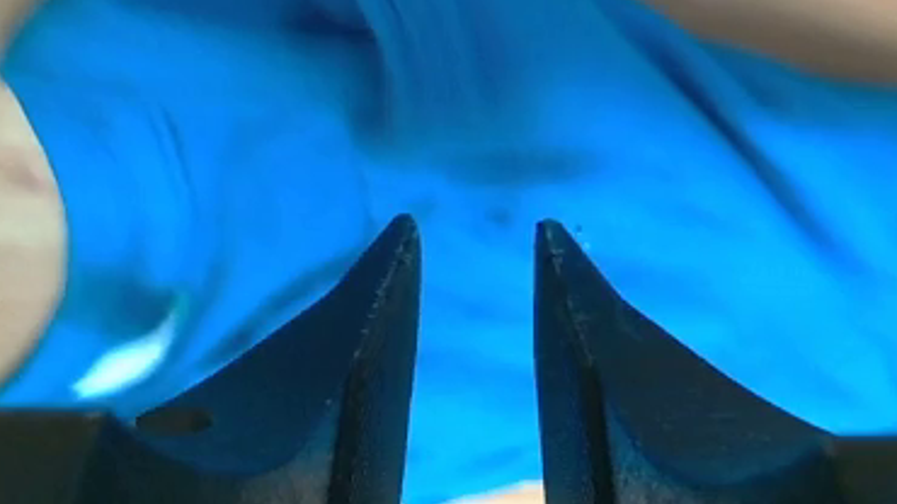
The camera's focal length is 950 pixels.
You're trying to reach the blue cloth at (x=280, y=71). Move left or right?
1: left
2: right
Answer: 1
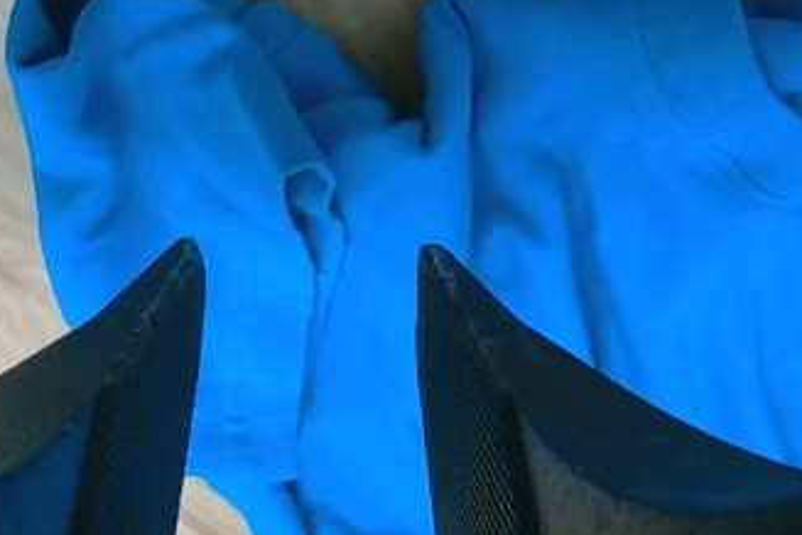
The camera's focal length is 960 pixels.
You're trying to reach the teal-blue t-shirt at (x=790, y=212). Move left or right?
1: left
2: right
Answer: 2
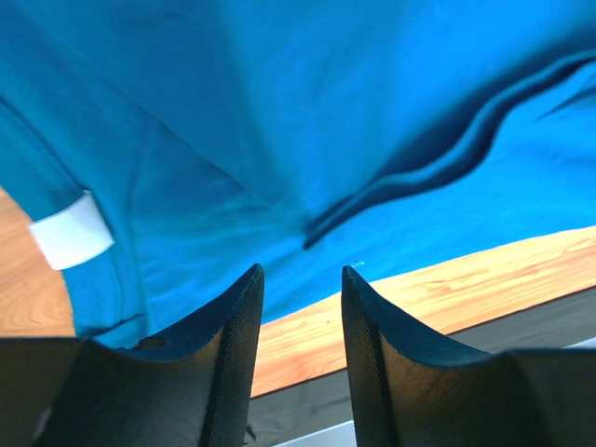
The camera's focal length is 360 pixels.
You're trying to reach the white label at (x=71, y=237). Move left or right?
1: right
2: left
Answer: 2
